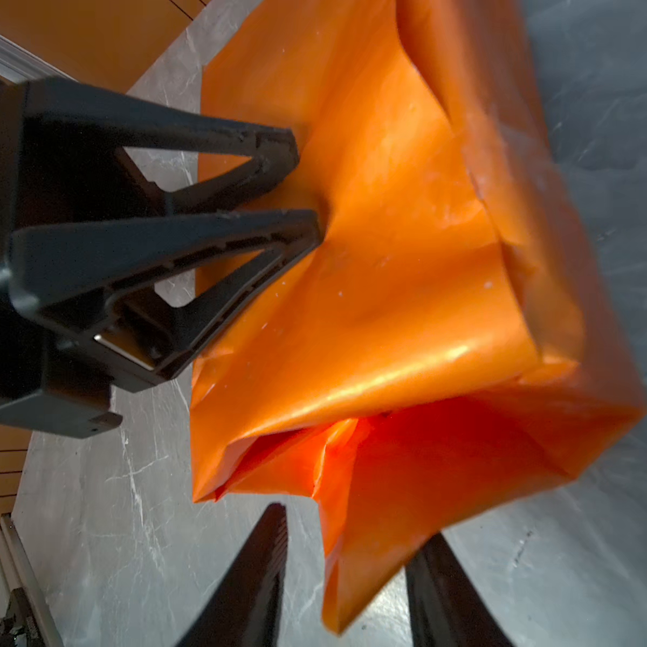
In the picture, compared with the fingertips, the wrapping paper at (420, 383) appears higher.
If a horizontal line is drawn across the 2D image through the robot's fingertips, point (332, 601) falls below it.
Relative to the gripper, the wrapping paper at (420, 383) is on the right.
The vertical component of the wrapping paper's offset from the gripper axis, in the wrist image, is 3.8 cm up.
